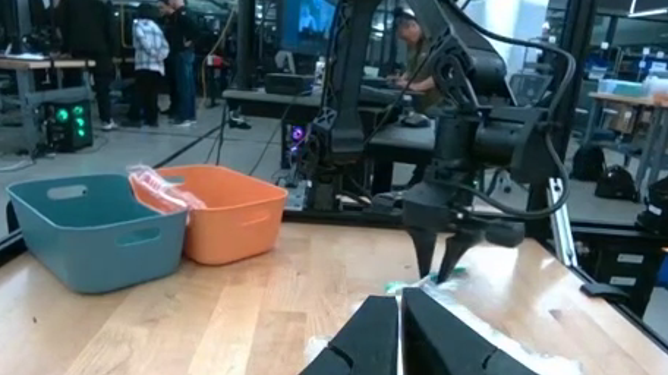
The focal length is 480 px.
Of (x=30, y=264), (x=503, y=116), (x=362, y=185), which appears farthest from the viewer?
(x=362, y=185)

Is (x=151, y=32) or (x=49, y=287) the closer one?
(x=49, y=287)

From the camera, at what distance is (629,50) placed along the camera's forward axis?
4066 millimetres

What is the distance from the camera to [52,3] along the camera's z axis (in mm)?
3988

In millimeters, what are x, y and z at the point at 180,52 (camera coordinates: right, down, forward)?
(-1302, -1152, 4191)

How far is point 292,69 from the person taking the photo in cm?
138.8

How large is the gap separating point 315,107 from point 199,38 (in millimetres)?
3360

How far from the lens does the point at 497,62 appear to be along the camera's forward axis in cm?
51.2

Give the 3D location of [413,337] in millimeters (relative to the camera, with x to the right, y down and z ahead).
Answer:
(15, 28, 86)

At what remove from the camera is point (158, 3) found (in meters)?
4.103

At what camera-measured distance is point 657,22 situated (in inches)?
156.52

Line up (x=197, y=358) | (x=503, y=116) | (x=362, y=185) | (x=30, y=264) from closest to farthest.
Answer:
1. (x=197, y=358)
2. (x=503, y=116)
3. (x=30, y=264)
4. (x=362, y=185)

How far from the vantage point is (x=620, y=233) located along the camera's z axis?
0.798 metres

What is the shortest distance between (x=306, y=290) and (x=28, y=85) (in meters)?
3.897

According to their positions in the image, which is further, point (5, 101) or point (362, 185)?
point (5, 101)

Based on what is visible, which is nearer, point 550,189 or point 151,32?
point 550,189

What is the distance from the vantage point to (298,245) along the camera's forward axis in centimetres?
67.6

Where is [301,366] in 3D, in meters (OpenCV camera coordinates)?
(-0.028, 0.155, 0.401)

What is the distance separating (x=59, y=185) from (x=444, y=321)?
64.9cm

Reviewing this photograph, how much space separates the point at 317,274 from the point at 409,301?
49.6cm

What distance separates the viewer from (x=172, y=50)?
165.05 inches

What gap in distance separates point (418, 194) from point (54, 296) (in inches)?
15.45
